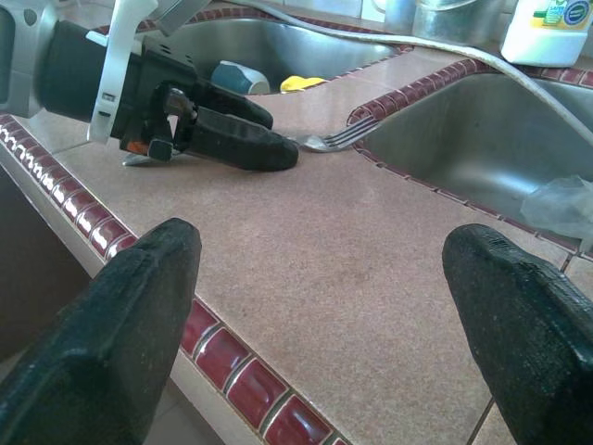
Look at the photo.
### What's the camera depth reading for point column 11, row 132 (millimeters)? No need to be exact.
291 mm.

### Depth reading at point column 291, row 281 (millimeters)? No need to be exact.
168 mm.

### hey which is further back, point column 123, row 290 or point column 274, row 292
Point column 274, row 292.

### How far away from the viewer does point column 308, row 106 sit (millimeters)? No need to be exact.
333 mm.

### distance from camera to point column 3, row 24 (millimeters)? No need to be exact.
163 mm.

